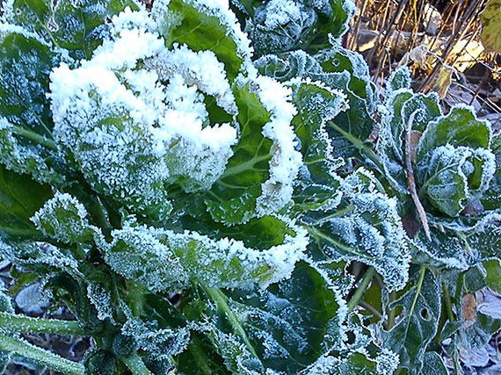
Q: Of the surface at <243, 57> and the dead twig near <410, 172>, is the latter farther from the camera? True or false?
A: True.
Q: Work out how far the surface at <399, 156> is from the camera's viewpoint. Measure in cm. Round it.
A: Approx. 99 cm.
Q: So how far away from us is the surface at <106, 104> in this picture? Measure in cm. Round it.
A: Approx. 59 cm.
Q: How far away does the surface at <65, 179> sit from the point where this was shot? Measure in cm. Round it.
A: Approx. 65 cm.
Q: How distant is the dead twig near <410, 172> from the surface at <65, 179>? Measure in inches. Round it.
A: Approx. 18 in.
